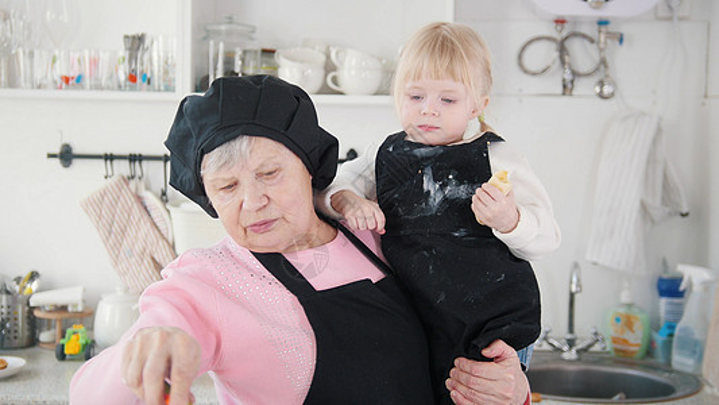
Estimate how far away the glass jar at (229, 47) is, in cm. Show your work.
Edge pixels: (254, 26), (200, 88)
True size ≈ 26.5 cm
Apparent size = √((254 - 200)² + (88 - 26)²) = 82 px
Focal length ≈ 800 px
Depth = focal length × true size / apparent size = 800 × 26.5 / 82 = 258.5 cm
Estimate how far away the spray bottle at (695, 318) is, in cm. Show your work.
Edge pixels: (696, 265), (690, 373)
True size ≈ 33.7 cm
Apparent size = √((696 - 690)² + (373 - 265)²) = 108 px
Depth = focal length × true size / apparent size = 800 × 33.7 / 108 = 249.6 cm
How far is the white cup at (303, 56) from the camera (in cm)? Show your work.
Edge pixels: (275, 55), (326, 57)
True size ≈ 16.6 cm
Apparent size = √((326 - 275)² + (57 - 55)²) = 51 px
Depth = focal length × true size / apparent size = 800 × 16.6 / 51 = 260.4 cm
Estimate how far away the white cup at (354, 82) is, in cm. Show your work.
Edge pixels: (326, 82), (381, 82)
True size ≈ 17.6 cm
Apparent size = 381 - 326 = 55 px
Depth = focal length × true size / apparent size = 800 × 17.6 / 55 = 256.0 cm
